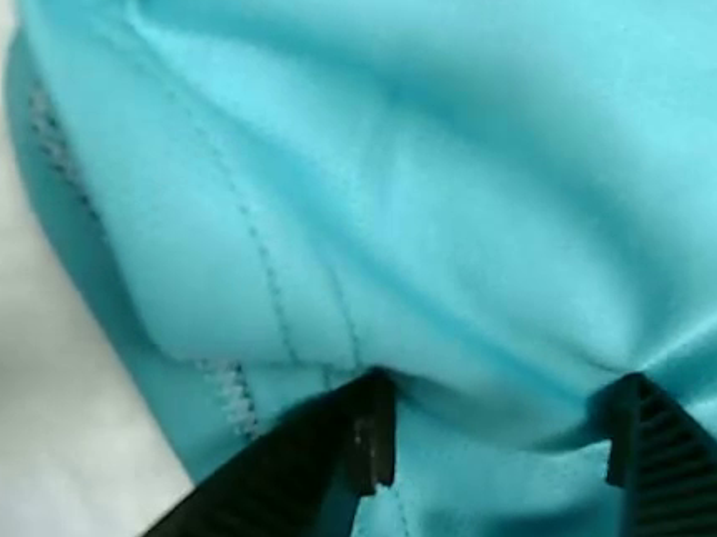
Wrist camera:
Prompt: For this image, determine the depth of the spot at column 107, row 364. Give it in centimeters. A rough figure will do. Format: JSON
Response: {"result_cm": 12}

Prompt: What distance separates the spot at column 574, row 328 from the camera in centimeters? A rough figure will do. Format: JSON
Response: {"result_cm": 12}

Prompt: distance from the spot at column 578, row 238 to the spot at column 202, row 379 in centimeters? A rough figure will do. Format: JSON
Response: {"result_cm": 6}

